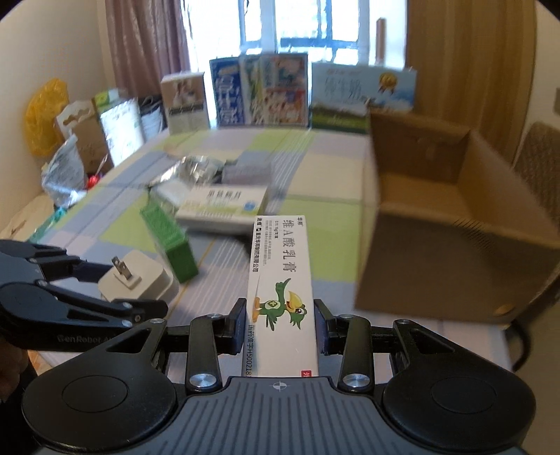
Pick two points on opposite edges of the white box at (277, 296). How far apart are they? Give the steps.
Actual span ≈ 3.2 cm
Edges: (247, 296), (312, 296)
Span in pixels = 312 − 247 = 65 px
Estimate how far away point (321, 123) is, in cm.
64.1
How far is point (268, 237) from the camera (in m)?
0.158
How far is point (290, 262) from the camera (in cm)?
14.4
